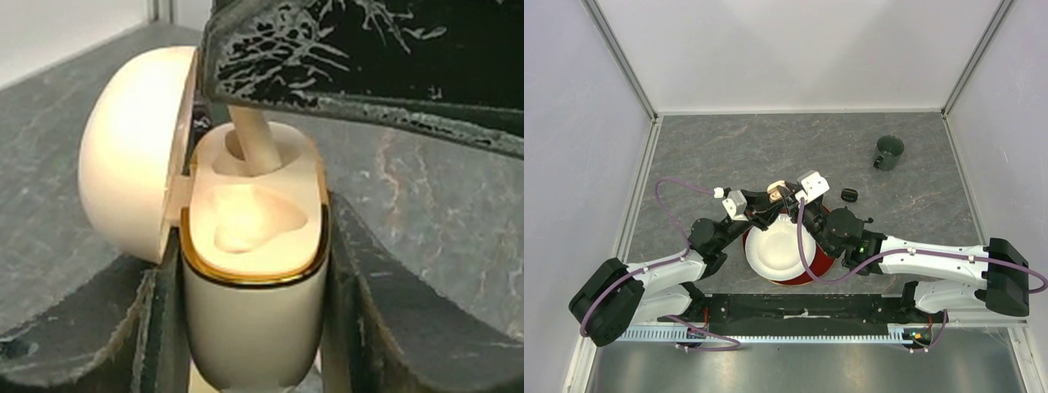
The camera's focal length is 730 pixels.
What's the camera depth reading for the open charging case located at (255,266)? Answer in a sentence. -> I'd say 102 millimetres.
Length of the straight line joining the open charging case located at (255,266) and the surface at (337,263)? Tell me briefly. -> About 15 millimetres.
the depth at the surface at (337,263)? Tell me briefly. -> Depth: 111 millimetres.
